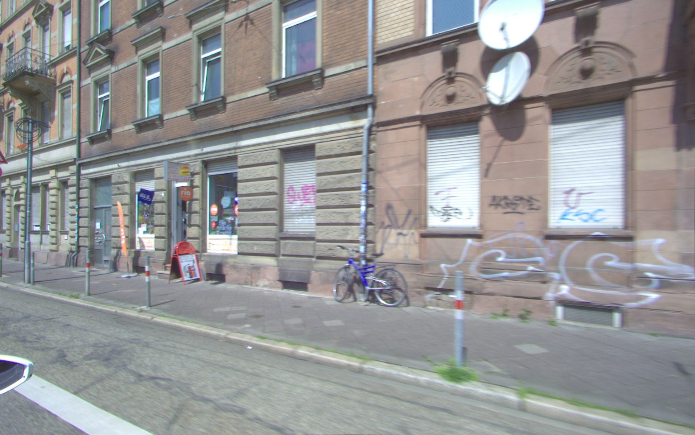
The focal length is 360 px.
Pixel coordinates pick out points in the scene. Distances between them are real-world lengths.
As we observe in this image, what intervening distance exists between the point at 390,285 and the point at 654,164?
14.3ft

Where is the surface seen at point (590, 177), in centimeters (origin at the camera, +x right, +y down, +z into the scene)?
(388, -72, 567)

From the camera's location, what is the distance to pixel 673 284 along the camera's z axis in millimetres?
4889

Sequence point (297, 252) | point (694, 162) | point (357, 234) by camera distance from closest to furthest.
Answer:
1. point (694, 162)
2. point (357, 234)
3. point (297, 252)

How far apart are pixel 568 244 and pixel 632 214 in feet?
2.98

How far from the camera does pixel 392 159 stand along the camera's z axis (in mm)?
7150

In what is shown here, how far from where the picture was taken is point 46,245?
1585 cm

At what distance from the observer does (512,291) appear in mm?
5889

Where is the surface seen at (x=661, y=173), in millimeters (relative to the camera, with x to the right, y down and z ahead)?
(4432, -685, 5016)

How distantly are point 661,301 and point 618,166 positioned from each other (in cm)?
196

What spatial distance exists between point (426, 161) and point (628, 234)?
132 inches

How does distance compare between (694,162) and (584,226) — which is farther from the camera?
(584,226)

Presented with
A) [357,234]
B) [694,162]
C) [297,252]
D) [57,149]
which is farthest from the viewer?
[57,149]

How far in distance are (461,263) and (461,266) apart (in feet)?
0.21

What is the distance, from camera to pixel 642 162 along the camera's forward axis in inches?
202

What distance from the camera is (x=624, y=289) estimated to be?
17.0 feet

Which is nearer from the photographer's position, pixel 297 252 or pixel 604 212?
pixel 604 212

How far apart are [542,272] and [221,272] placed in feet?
25.0

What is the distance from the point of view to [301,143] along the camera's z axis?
8.34 metres

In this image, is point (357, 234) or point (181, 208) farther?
point (181, 208)

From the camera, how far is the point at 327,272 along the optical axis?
7826 mm

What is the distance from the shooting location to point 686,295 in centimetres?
481

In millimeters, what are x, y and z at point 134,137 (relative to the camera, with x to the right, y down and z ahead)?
(-7290, -2843, 12120)
